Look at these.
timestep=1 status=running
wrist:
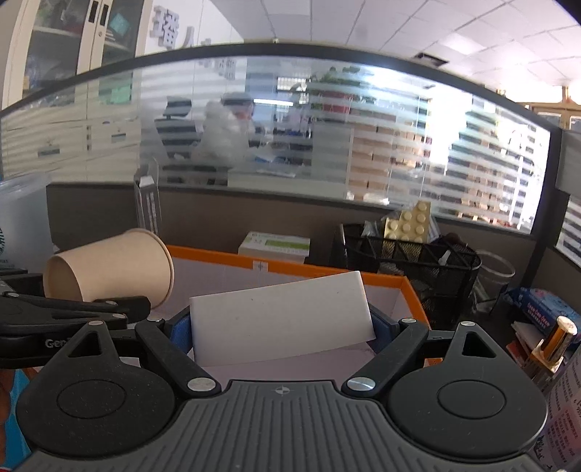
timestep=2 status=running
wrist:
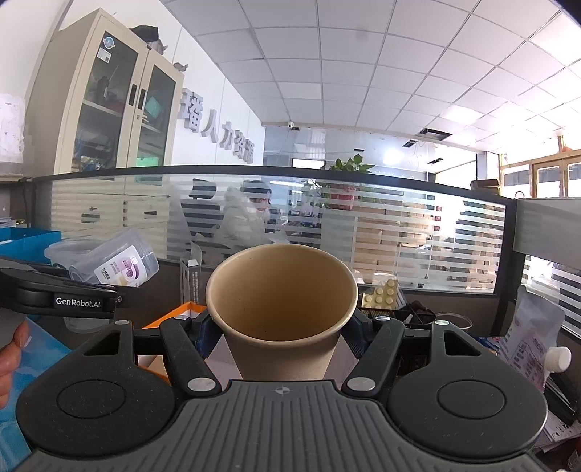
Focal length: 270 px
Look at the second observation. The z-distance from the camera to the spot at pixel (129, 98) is 98.8 cm.
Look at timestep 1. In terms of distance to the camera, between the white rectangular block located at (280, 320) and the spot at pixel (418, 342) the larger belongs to the white rectangular block located at (280, 320).
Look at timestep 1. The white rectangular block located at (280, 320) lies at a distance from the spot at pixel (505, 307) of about 44.2 cm.
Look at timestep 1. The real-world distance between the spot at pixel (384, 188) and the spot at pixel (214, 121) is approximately 25.8 cm.
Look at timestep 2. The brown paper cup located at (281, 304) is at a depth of 14.7 cm.
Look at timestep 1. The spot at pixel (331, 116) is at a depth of 33.0 cm.
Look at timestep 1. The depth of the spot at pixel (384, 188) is 35.8 cm.
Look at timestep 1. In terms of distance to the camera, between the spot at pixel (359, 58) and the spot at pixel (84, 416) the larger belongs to the spot at pixel (359, 58).
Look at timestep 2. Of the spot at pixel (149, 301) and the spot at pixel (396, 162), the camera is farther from the spot at pixel (396, 162).
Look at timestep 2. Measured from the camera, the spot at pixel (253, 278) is 14.1 cm away.
